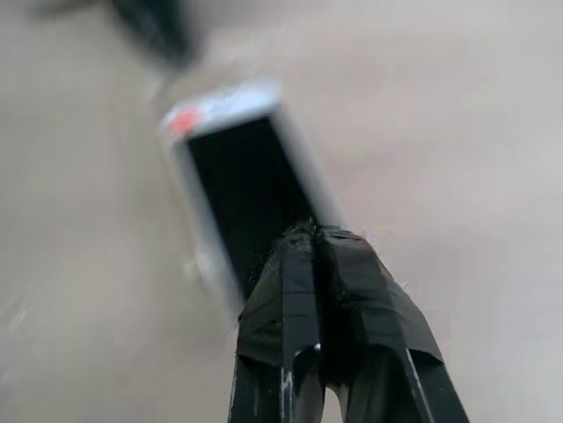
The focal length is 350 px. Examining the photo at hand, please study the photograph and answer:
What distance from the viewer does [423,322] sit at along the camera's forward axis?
0.063 m

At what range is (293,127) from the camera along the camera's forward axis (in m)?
0.177

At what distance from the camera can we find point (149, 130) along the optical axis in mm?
170

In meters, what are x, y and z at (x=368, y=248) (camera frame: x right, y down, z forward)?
(0.020, 0.008, 0.076)

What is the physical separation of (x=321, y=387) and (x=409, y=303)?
2.2cm

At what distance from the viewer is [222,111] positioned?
0.180 metres

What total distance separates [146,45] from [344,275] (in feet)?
0.596

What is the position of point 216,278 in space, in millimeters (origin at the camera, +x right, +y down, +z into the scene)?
(-25, 28, 147)

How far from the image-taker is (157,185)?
16.3 cm

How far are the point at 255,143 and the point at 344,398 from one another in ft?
0.432

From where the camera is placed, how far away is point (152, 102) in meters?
0.177

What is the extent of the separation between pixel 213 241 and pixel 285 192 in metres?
0.041

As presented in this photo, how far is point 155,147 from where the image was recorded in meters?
0.168

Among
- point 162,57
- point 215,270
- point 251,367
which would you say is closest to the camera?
point 251,367

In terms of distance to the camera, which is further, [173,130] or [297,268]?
[173,130]

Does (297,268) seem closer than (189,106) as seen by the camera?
Yes

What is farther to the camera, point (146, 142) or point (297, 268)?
point (146, 142)

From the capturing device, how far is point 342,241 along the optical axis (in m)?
0.078

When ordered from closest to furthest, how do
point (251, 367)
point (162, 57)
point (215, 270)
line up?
point (251, 367), point (215, 270), point (162, 57)

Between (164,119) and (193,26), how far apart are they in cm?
6.3

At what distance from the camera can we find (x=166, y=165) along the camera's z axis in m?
0.166

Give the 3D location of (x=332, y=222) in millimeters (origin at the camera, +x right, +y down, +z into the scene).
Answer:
(25, 5, 158)

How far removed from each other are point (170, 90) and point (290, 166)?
0.249 feet
